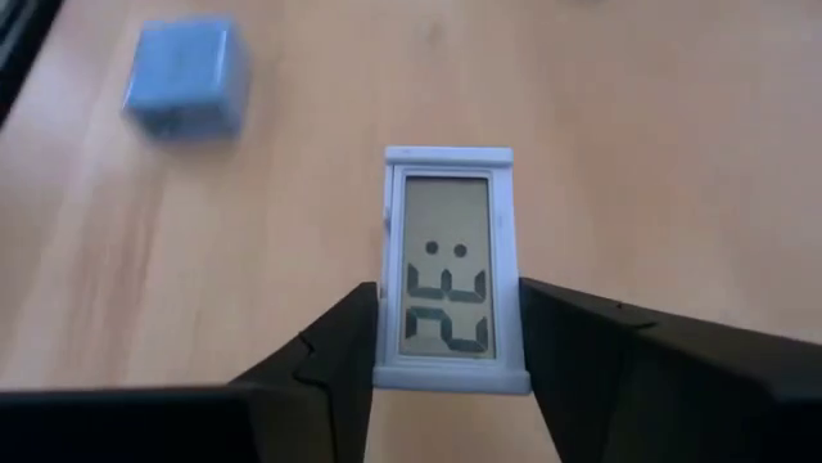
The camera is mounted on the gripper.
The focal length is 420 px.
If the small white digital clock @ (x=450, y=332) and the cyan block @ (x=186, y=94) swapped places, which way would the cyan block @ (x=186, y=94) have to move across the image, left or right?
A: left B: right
B: right
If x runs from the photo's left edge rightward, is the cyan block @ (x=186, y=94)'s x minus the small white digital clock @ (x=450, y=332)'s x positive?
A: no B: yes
A: no
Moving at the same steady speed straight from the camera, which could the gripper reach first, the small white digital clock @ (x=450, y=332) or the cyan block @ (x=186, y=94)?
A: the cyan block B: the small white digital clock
B: the small white digital clock
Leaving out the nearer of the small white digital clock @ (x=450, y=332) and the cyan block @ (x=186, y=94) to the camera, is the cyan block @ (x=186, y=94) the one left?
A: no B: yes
B: yes
